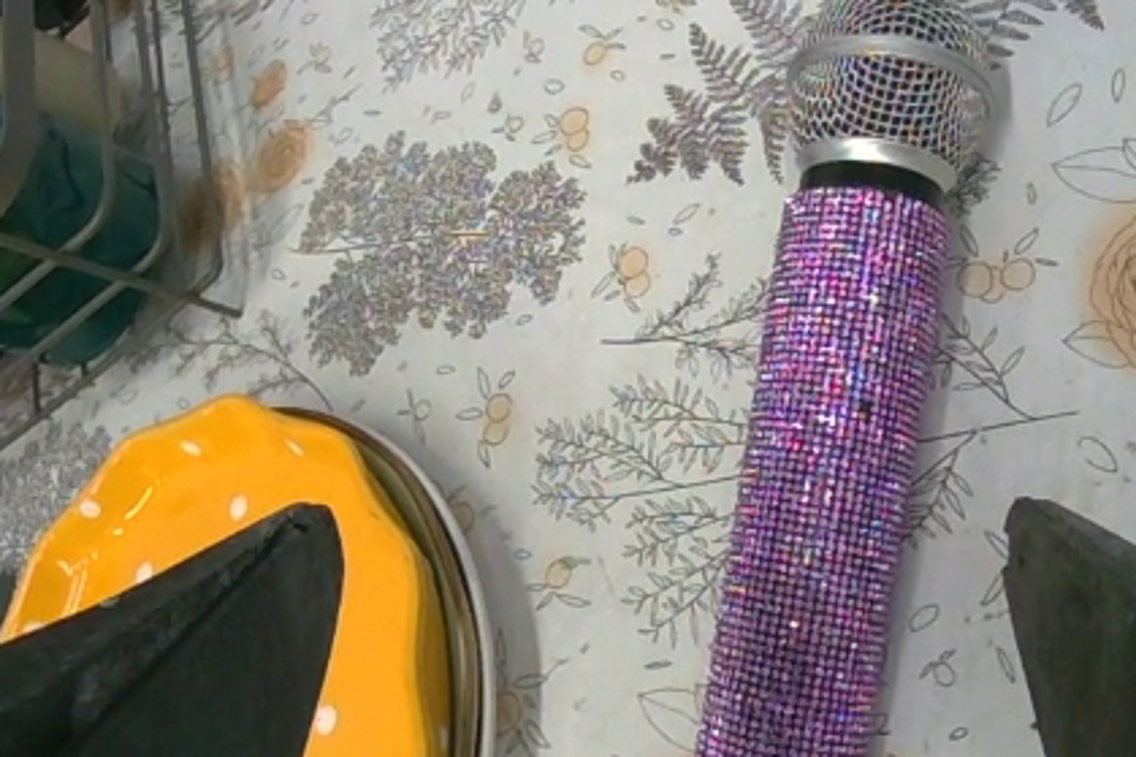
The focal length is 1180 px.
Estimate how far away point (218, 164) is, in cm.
47.3
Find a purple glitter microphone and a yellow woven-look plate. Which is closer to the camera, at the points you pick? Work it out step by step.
Purple glitter microphone: at (890, 88), depth ~ 26.7 cm
Yellow woven-look plate: at (220, 468), depth ~ 36.5 cm
Compare the depths: 26.7 < 36.5
Answer: purple glitter microphone
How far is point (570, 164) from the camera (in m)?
0.375
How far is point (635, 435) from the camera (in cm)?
33.3
